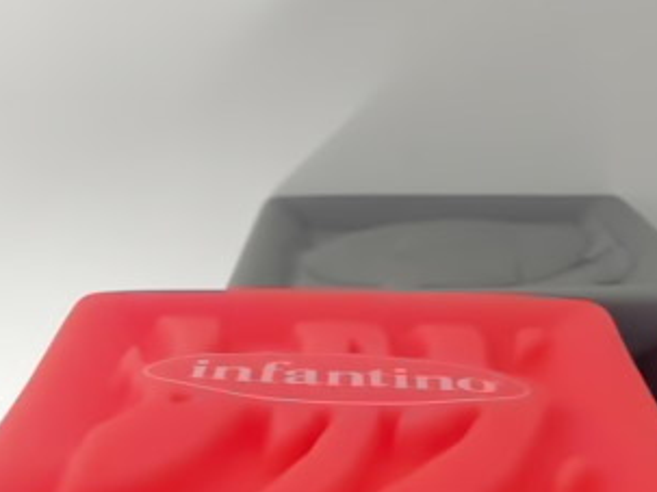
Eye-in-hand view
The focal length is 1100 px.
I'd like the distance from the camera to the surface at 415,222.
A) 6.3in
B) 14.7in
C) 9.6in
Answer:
A)
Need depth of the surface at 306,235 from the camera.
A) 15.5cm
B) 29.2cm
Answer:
A)
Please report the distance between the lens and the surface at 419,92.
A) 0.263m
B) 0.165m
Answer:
B)
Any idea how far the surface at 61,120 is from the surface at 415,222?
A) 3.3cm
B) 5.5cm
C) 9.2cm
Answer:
B)
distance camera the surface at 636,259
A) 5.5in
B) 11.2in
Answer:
A)
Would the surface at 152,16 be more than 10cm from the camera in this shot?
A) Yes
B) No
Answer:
A)
